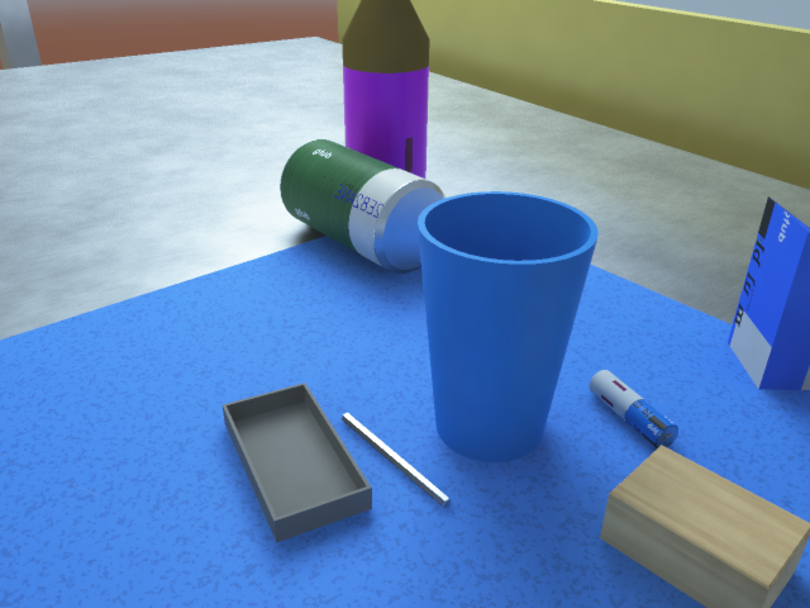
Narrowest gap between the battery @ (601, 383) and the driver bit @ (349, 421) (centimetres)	10.3
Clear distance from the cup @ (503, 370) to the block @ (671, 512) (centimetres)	4.9
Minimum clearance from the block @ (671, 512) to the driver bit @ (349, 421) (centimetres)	6.3
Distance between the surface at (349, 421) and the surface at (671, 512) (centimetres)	15.3
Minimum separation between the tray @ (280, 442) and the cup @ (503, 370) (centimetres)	4.7
